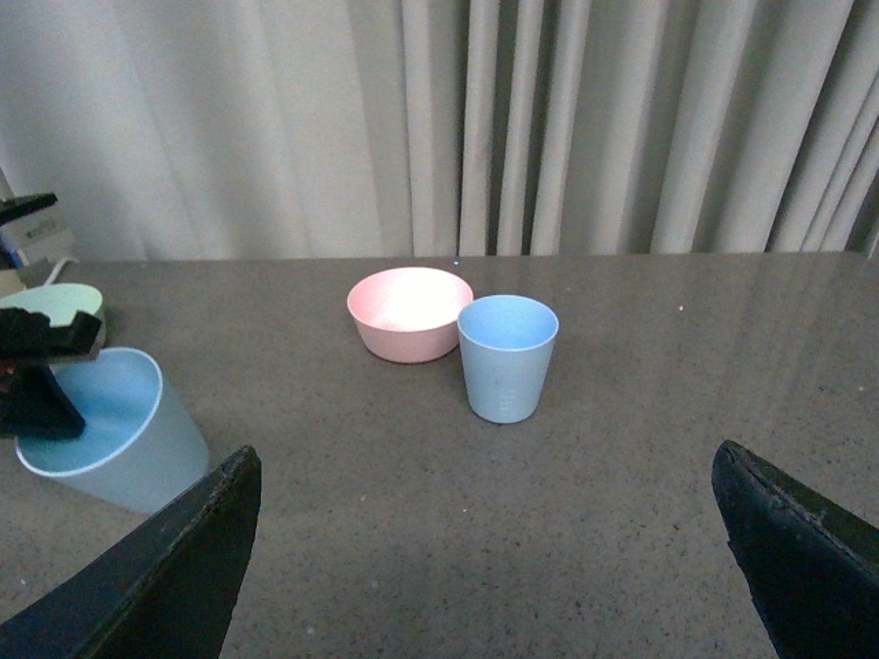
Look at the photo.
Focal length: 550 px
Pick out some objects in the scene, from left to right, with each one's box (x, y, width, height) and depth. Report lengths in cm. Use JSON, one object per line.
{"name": "white curtain", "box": [0, 0, 879, 259], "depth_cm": 62.2}
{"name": "light green bowl", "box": [0, 283, 106, 64], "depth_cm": 57.6}
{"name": "pink bowl", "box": [347, 268, 127, 96], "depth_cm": 57.7}

